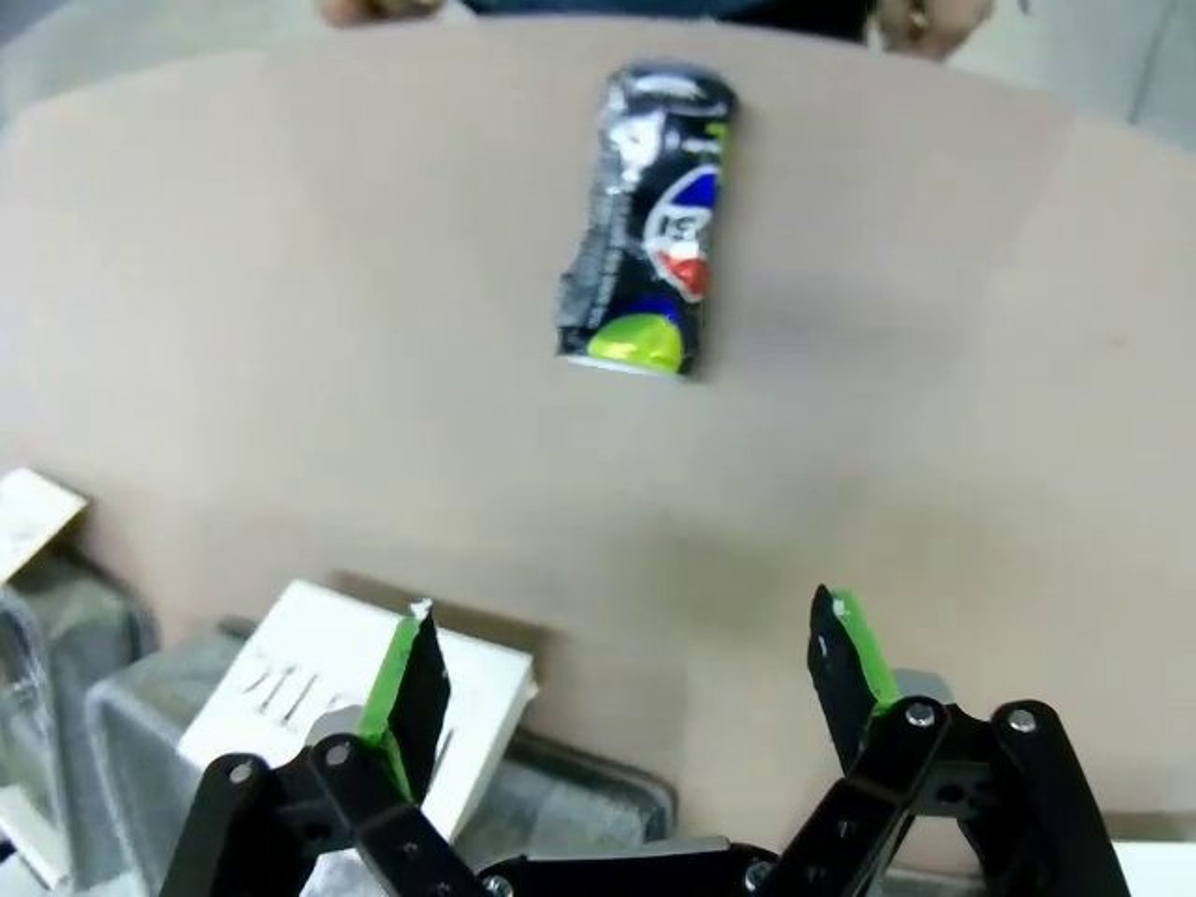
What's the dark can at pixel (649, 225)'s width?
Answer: 43 mm.
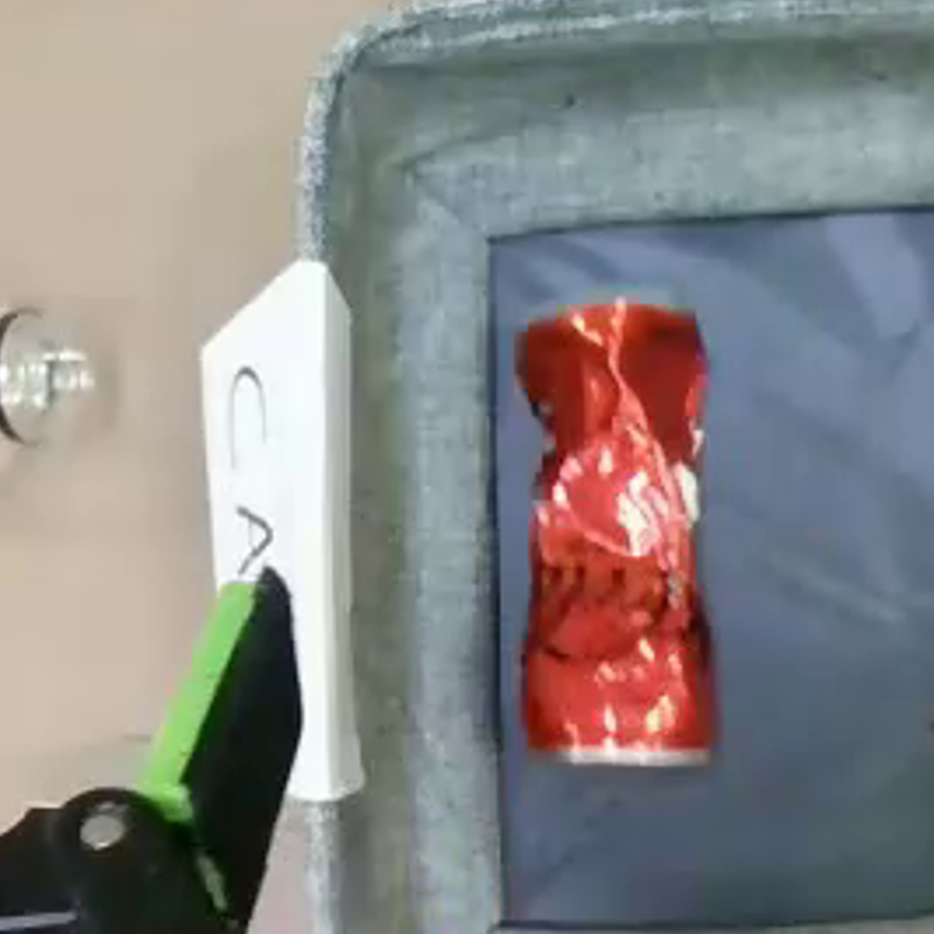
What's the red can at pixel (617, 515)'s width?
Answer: 43 mm.
